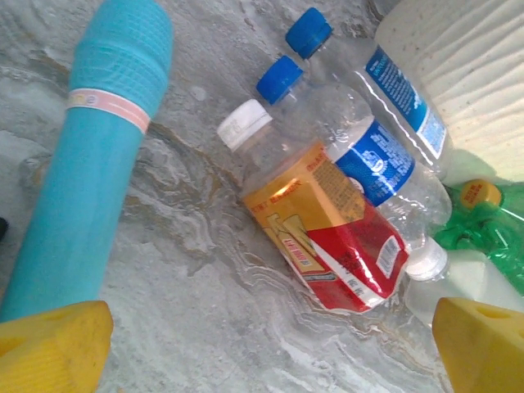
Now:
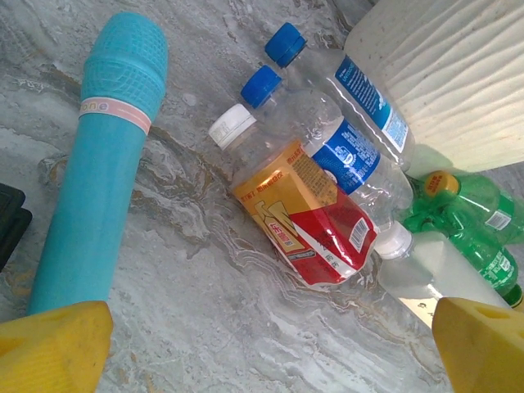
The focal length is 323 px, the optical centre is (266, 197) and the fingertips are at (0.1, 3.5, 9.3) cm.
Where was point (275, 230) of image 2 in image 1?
[289, 247]
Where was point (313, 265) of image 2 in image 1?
[333, 289]
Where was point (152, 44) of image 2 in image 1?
[153, 28]
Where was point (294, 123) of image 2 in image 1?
[316, 122]
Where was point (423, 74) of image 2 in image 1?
[468, 69]
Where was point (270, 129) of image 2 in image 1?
[288, 129]
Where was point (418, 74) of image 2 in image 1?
[462, 68]
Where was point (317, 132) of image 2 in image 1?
[342, 133]
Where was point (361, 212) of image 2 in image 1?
[391, 228]
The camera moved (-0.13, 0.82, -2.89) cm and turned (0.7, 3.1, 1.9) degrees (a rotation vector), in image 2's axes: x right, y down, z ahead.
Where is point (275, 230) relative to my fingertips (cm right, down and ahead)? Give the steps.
Same point in image 1: (289, 247)
Lens distortion: small
Corrected for the turn = (289, 247) rotated by (-0.7, -3.1, -1.9) degrees = (273, 250)
Disparity in y = 250 - 230 = 20 px
Pixels from centre = 250 - 197 = 53 px
Depth = (focal length * move down - pixels from centre * move ahead) / disparity = (323 * 0.82 - 53 * (-2.89)) / 20 = (264.86 - (-153.17)) / 20 = 418.03 / 20 = 20.9 cm
Right of the camera = (x - centre x) * depth / focal length = (275 - 266) * 20.9 / 323 = 0.6 cm
Down from the camera = (y - centre y) * depth / focal length = (230 - 197) * 20.9 / 323 = 2.1 cm
From the fingertips = (right, down, depth) - fingertips = (0.6, 2.1, 20.9) - (0.1, 3.5, 9.3) = (0.5, -1.4, 11.6) cm
Between the fingers? no
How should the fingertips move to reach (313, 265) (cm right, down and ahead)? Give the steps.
Same point in image 1: (333, 289)
Lens distortion: small
Corrected for the turn = (333, 289) rotated by (-0.7, -3.1, -1.9) degrees = (318, 290)
Disparity in y = 290 - 265 = 25 px
Pixels from centre = 290 - 197 = 93 px
Depth = (focal length * move down - pixels from centre * move ahead) / disparity = (323 * 0.82 - 93 * (-2.89)) / 25 = (264.86 - (-268.77)) / 25 = 533.63 / 25 = 21.3 cm
Right of the camera = (x - centre x) * depth / focal length = (313 - 266) * 21.3 / 323 = 3.1 cm
Down from the camera = (y - centre y) * depth / focal length = (265 - 197) * 21.3 / 323 = 4.5 cm
From the fingertips = (right, down, depth) - fingertips = (3.1, 4.5, 21.3) - (0.1, 3.5, 9.3) = (3.0, 1.0, 12.0) cm
Between the fingers? no
